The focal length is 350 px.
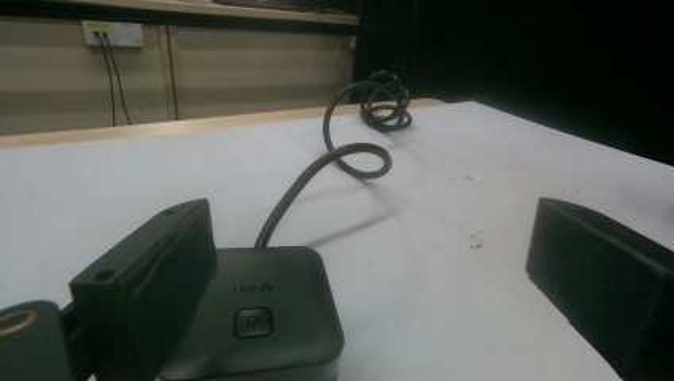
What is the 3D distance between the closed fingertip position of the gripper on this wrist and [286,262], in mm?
49

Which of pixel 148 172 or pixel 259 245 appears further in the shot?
pixel 148 172

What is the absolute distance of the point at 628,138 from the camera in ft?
2.451

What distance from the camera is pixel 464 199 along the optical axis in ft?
1.111

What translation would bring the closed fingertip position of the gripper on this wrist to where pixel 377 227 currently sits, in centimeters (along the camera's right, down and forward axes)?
(2.3, 2.2, 16.5)

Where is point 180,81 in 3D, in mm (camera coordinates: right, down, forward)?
(-604, -421, 1322)

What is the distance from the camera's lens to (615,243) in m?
0.068

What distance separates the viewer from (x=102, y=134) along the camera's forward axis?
406 millimetres

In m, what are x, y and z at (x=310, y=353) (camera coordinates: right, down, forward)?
(-0.008, 0.052, 0.110)

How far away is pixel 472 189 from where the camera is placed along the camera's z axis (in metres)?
0.359

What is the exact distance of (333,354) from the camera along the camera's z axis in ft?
0.365

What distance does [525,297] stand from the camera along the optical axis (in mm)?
230

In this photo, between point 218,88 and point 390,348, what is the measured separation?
1.433m

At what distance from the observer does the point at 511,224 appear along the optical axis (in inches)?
12.08

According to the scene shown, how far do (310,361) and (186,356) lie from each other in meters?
0.038

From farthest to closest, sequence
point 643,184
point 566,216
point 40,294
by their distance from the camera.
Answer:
point 643,184 > point 40,294 > point 566,216

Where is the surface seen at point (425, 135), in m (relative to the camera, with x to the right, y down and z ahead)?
(0.123, -0.077, 0.482)

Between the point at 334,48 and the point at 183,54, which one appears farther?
the point at 334,48

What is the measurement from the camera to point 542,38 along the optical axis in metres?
0.871

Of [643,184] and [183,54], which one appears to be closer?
[643,184]

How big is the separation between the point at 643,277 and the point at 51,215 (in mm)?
315

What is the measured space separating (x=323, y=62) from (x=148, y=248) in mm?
1706

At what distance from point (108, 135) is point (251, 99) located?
1.175 meters

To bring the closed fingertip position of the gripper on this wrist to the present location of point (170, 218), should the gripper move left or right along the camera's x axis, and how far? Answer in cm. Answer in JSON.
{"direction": "left", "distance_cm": 4.9}

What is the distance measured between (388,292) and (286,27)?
1460 millimetres

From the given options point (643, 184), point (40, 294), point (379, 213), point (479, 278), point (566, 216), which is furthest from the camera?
point (643, 184)

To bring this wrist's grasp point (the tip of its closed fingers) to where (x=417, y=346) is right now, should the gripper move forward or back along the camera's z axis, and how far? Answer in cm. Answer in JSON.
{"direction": "forward", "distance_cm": 7.3}
